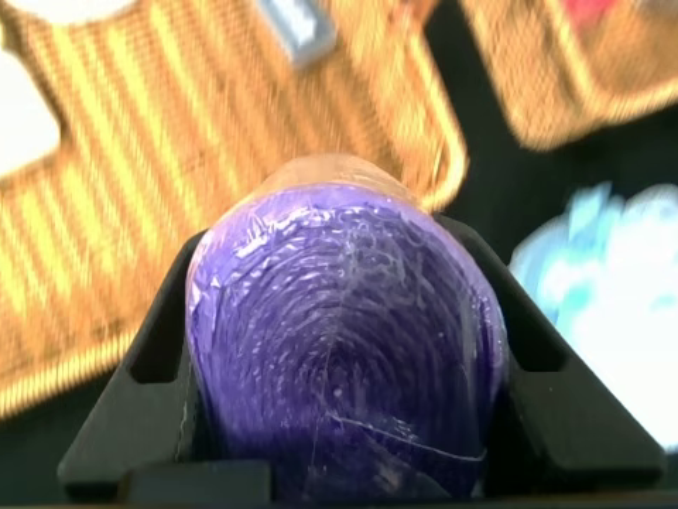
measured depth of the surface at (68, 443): 25.6 cm
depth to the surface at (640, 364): 26.2 cm
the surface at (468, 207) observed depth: 32.0 cm
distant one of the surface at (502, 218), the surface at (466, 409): the surface at (502, 218)
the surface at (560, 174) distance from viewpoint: 33.8 cm
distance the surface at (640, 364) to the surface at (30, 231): 35.0 cm
